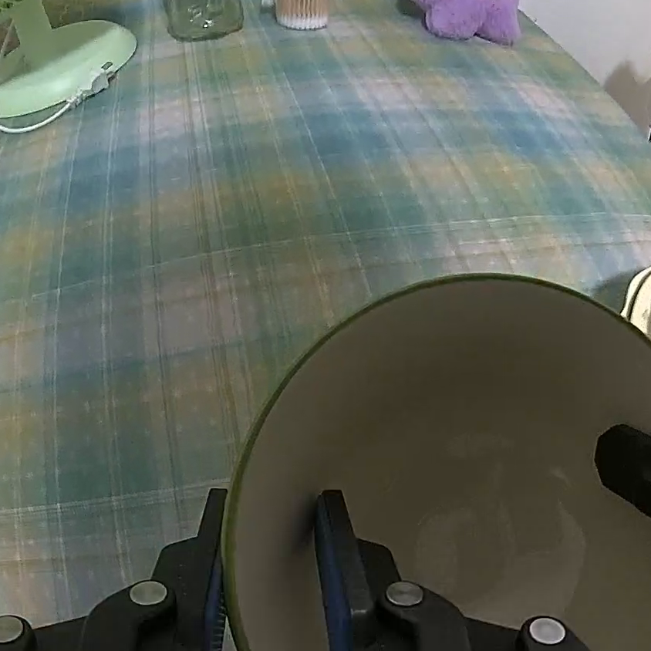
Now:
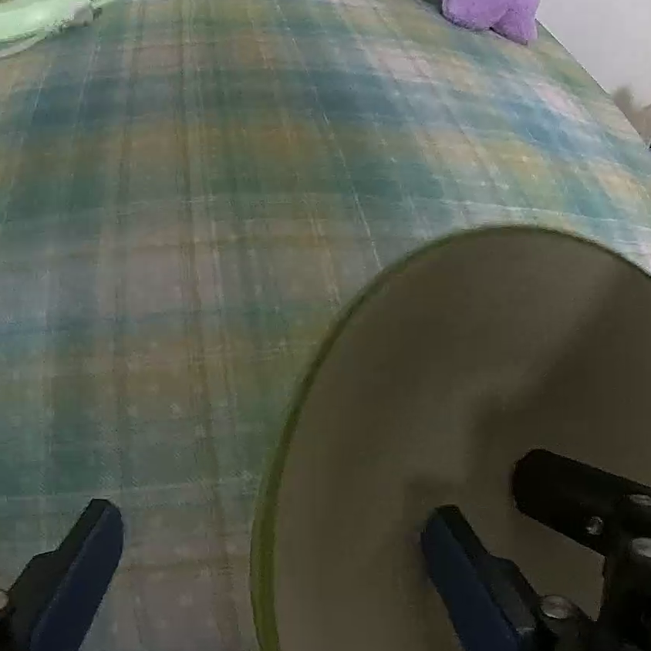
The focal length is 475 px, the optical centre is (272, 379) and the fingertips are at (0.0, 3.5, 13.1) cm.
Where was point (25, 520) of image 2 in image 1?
[103, 516]
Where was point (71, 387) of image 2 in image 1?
[131, 413]
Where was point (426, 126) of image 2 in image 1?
[411, 154]
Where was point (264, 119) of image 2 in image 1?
[267, 171]
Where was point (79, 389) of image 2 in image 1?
[137, 414]
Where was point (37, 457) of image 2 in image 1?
[108, 468]
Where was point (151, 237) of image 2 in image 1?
[182, 288]
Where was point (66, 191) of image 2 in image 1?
[109, 255]
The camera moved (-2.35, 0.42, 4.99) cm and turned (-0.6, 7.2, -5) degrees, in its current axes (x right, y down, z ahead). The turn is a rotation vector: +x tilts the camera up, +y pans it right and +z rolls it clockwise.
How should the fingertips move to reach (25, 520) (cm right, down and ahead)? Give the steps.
Same point in image 1: (103, 516)
Lens distortion: too large to triangulate
Estimated depth ≈ 14.8 cm
Right of the camera ≈ -8.8 cm
Down from the camera ≈ 5.0 cm
From the fingertips = (right, down, depth) - fingertips = (-8.8, 5.0, 14.8) - (0.0, 3.5, 13.1) = (-8.8, 1.5, 1.7) cm
Between the fingers? no
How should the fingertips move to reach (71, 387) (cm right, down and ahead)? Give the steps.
Same point in image 1: (131, 413)
Lens distortion: too large to triangulate
Estimated depth ≈ 16.9 cm
Right of the camera ≈ -7.6 cm
Down from the camera ≈ 0.3 cm
From the fingertips = (right, down, depth) - fingertips = (-7.6, 0.3, 16.9) - (0.0, 3.5, 13.1) = (-7.6, -3.2, 3.8) cm
Between the fingers? no
